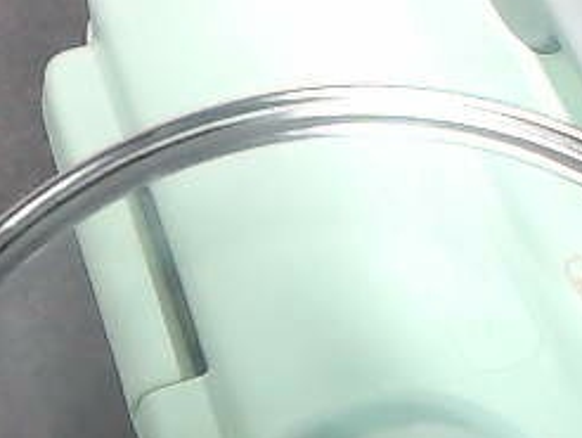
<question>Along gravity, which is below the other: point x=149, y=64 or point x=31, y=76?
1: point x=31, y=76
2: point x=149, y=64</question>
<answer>1</answer>
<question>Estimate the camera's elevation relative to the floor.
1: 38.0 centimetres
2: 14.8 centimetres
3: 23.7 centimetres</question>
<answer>1</answer>
